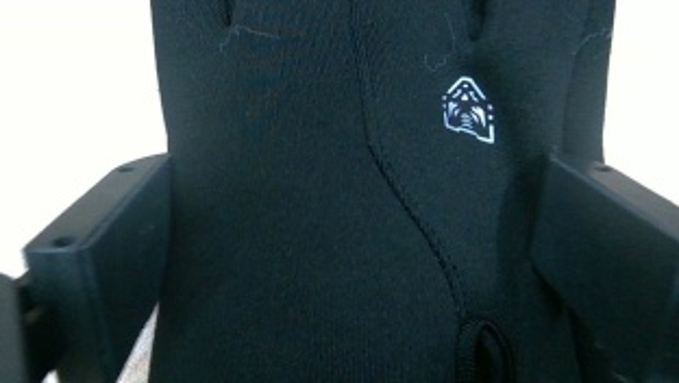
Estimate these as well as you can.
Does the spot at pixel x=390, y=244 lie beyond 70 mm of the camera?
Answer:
yes
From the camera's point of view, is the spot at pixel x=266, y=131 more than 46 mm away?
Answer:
yes
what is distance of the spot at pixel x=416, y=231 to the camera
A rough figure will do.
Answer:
105 mm
